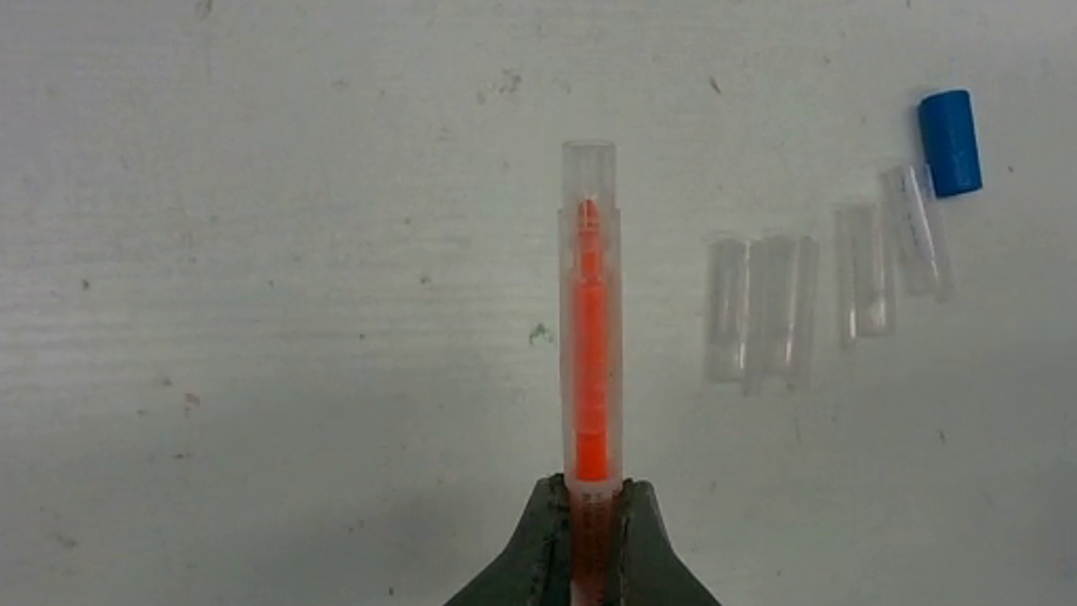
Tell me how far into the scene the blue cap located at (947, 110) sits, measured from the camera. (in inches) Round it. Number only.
10
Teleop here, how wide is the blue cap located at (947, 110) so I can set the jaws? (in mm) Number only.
15
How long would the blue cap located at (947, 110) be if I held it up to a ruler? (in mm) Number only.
31
